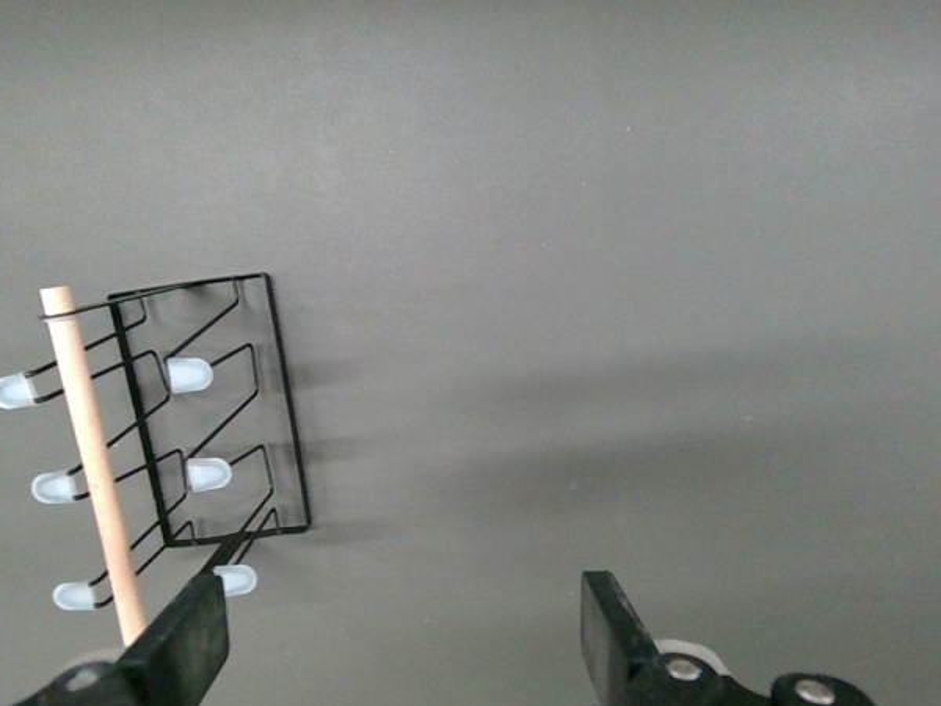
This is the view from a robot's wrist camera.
**Question:** Left or right of the claw is the bare light wooden rod handle @ <57, 298>? Tell me briefly.
**Answer:** To grasp the bare light wooden rod handle @ <57, 298>, the jaws have to slide left.

